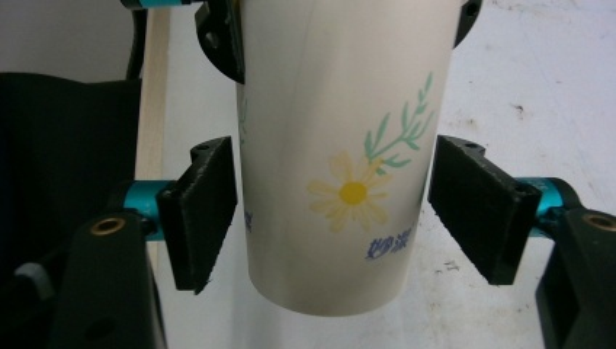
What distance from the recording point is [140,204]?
0.065 meters

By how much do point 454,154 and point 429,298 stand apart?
0.124 meters

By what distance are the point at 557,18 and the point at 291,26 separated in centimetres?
36.7

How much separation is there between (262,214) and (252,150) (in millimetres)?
15

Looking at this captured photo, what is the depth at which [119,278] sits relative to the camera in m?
0.046

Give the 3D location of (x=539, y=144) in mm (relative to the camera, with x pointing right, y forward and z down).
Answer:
(174, 236, -22)

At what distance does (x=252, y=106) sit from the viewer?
0.069 m

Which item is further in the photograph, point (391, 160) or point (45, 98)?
point (45, 98)

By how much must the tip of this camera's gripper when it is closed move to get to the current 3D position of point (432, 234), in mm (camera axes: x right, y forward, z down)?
(67, 79, 30)

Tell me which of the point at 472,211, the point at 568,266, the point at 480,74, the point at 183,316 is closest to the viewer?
the point at 568,266

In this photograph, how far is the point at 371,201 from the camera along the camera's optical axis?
0.214 ft

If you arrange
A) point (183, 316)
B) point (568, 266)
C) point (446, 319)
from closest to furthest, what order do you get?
point (568, 266) → point (183, 316) → point (446, 319)

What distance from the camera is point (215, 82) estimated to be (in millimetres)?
204

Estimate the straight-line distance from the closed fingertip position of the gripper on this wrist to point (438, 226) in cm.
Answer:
11.2

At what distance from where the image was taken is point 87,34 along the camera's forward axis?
88.8 cm

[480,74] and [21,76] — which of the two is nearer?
[480,74]

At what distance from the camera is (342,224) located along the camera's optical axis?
0.218 ft

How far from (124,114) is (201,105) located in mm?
150

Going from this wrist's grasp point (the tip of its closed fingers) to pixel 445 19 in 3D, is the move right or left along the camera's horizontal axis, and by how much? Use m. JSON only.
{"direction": "right", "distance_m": 0.017}

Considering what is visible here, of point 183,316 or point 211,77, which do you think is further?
point 211,77

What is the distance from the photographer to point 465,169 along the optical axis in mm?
78

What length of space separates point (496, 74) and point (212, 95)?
8.77 inches

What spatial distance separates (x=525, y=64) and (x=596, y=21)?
123 mm

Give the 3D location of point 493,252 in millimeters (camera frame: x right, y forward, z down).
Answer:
(40, 68, 17)

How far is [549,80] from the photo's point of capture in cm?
26.6

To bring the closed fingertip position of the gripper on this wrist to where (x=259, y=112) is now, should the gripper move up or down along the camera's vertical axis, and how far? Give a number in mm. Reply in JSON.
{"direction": "up", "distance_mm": 20}

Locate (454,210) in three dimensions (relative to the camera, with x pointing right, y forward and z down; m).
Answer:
(0.039, 0.084, 0.010)
